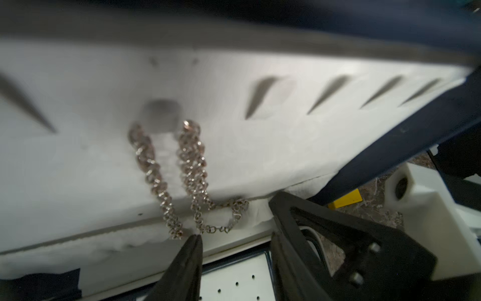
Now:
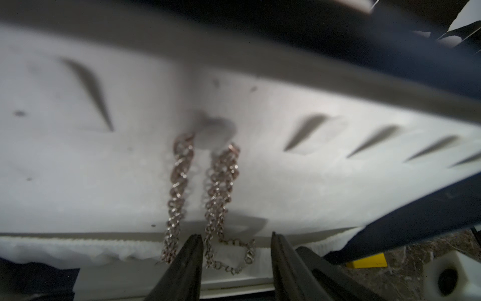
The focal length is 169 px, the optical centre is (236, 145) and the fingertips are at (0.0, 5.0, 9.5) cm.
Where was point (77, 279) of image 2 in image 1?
[80, 277]
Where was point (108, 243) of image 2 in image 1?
[99, 238]
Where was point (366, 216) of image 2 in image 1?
[338, 162]
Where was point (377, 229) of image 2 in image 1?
[349, 170]
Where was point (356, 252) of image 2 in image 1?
[335, 192]
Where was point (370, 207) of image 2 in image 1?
[340, 154]
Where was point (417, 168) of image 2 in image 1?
[373, 112]
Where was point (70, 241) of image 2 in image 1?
[58, 246]
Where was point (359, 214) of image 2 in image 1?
[331, 161]
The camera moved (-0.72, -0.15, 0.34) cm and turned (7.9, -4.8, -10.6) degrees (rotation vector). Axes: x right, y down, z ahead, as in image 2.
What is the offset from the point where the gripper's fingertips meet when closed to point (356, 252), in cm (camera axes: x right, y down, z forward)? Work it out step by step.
In image 1: (335, 192)
Lens distortion: small
With the camera's turn undone = (335, 192) rotated by (-7.9, 4.8, 10.6) degrees = (348, 243)
Disparity in y = 243 - 252 = -9 px, too small to triangulate
Estimated depth ≈ 13.6 cm
Right of the camera ≈ 9.7 cm
Down from the camera ≈ 8.1 cm
Offset = (right, down, depth) - fingertips = (9.7, 8.1, 13.6) - (0.0, 5.0, 9.5) = (9.7, 3.1, 4.1) cm
Between the fingers? no
